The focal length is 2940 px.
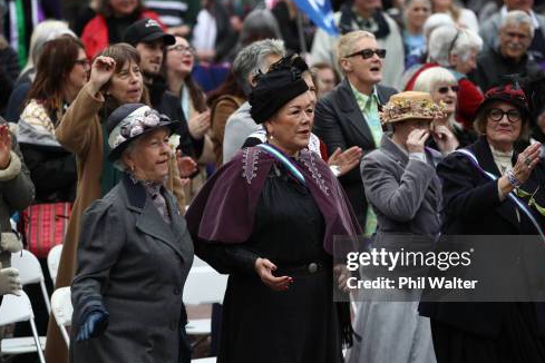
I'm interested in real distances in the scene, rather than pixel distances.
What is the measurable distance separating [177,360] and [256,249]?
0.74 m

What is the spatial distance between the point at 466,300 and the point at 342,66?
4155 mm

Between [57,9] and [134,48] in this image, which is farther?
[57,9]

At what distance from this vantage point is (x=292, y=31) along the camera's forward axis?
30741mm

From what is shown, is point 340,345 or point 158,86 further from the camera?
point 158,86

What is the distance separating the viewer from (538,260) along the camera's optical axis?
630 inches

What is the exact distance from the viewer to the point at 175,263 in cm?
1431

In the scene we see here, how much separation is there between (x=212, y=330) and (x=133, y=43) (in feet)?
7.14

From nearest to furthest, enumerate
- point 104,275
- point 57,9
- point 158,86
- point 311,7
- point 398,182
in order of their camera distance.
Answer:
point 104,275
point 398,182
point 158,86
point 311,7
point 57,9

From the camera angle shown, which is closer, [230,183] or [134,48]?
[230,183]

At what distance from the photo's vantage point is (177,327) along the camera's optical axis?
47.9 feet

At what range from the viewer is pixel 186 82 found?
22.5 meters

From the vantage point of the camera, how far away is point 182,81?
884 inches

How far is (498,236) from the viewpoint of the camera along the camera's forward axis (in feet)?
52.2

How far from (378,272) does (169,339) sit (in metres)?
3.03

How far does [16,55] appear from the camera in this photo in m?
25.7

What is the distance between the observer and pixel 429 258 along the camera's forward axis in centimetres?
1665

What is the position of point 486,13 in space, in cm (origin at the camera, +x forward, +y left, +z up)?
(3251, -236, 185)

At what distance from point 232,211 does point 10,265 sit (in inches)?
142

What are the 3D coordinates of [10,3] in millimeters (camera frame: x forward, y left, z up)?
(28303, 2518, 1709)

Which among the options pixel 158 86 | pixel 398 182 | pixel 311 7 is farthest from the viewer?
pixel 311 7

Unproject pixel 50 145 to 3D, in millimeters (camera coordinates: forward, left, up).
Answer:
(19204, 1447, 236)

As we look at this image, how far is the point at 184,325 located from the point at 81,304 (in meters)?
1.38
